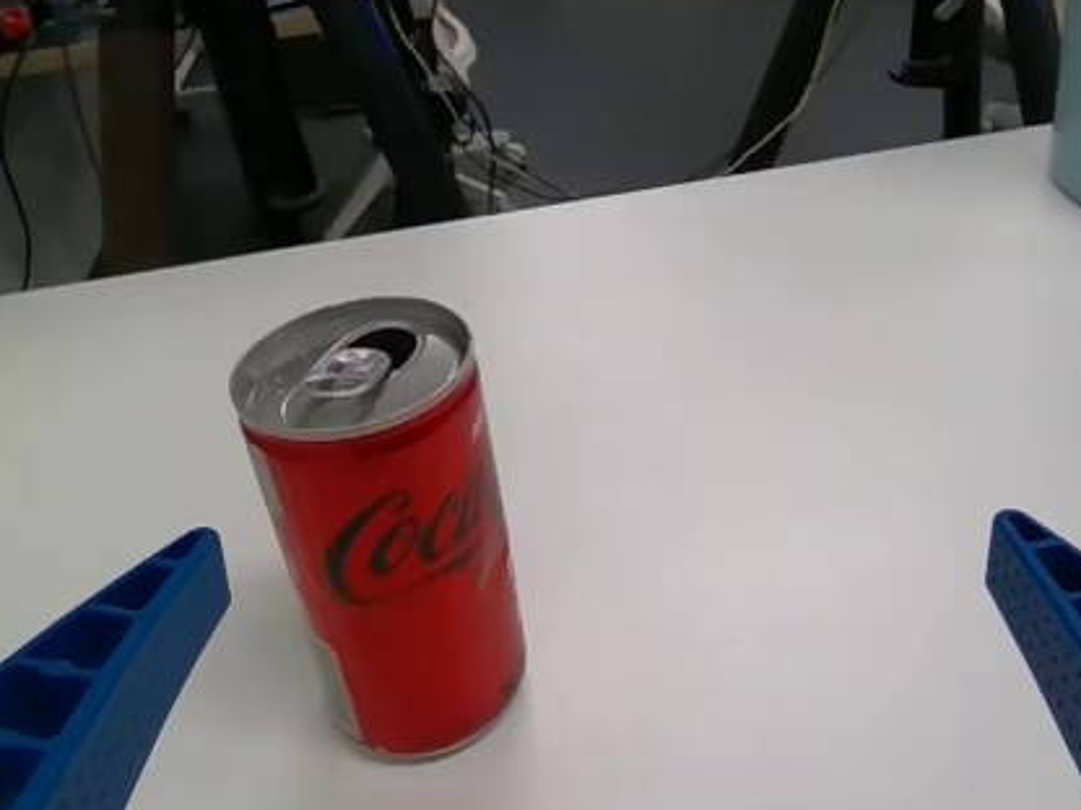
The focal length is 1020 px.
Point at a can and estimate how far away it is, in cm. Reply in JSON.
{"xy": [383, 528], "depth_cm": 21.0}
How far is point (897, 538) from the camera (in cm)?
29.4
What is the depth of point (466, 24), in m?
4.139
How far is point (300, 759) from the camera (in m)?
0.245
